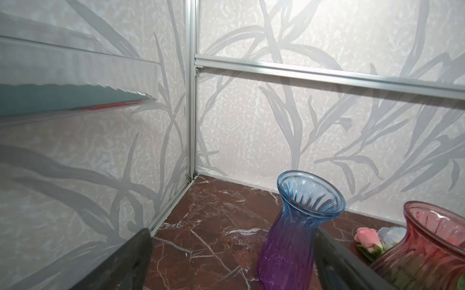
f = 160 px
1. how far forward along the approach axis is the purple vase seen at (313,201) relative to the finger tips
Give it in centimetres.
15.0 centimetres.
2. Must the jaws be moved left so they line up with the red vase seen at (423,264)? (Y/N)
N.
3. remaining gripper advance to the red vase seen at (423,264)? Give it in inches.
3.3 inches.
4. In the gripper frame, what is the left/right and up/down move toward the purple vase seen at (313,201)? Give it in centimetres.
14.7 centimetres right, 12.4 centimetres down.
